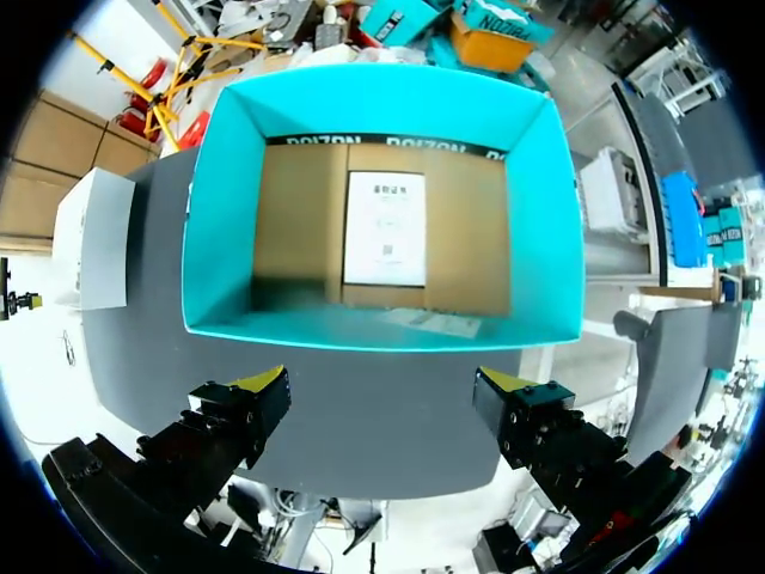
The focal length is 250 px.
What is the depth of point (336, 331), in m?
0.230
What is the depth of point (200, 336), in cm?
34.9
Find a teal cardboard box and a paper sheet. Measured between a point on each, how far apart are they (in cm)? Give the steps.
Teal cardboard box: pixel (221, 203), depth ≈ 24.7 cm
Paper sheet: pixel (385, 229), depth ≈ 34.6 cm
Offset in the image plane ≈ 19.7 cm
Depth offset = 34.6 - 24.7 = 9.9 cm
Straight-line distance = √(offset in the image plane² + depth offset²) = √(19.7² + 9.9²) = 22.0 cm
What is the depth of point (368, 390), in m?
0.352
